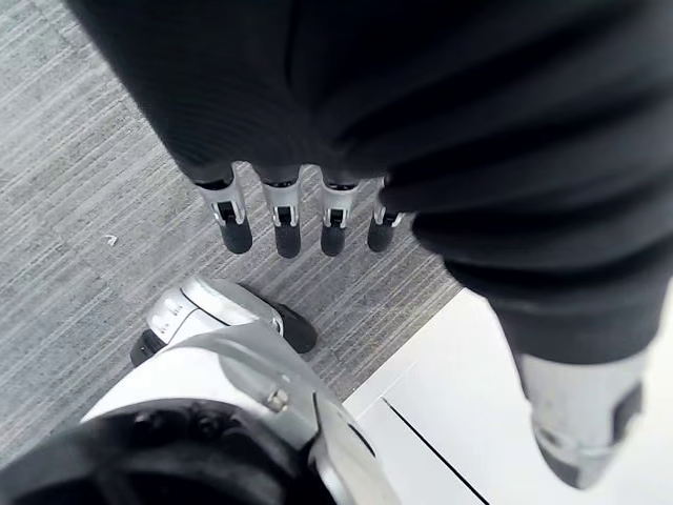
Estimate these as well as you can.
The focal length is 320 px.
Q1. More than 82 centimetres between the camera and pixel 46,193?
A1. no

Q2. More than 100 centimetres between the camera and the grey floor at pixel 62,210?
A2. no

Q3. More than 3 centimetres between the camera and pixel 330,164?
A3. yes

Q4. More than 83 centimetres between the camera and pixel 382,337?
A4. no

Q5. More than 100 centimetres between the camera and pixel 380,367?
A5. no

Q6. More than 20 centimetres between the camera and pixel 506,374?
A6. yes

